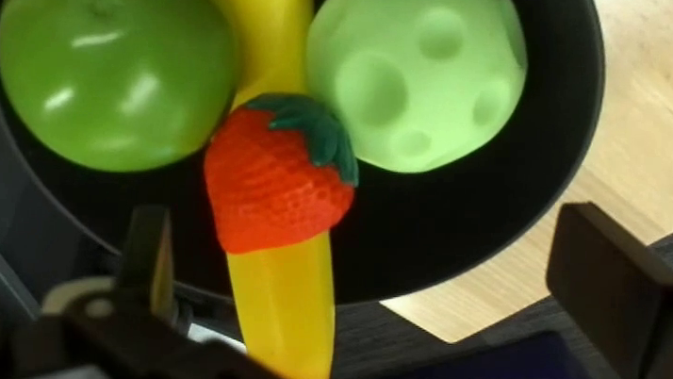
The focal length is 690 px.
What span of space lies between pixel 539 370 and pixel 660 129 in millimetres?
1448

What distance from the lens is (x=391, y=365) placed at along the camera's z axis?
172.9cm

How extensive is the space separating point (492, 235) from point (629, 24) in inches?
3.74

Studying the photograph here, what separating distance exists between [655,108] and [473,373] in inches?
57.99

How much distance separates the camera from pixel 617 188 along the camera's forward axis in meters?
0.306

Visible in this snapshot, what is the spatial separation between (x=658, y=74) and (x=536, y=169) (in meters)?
0.085

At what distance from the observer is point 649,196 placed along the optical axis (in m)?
0.307

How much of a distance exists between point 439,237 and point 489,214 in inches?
0.81

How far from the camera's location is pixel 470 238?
23.3 cm

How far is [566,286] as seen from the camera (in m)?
0.160

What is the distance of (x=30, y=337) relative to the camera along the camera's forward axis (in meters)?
0.104

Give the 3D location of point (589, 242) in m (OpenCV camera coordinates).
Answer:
(0.052, 0.011, 0.151)

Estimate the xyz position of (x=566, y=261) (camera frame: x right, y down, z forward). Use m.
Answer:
(0.050, 0.016, 0.160)

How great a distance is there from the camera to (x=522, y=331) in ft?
5.501

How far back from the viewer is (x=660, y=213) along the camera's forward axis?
313mm

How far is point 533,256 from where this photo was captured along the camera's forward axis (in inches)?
13.18

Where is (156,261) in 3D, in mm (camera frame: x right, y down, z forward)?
(-34, 13, 126)
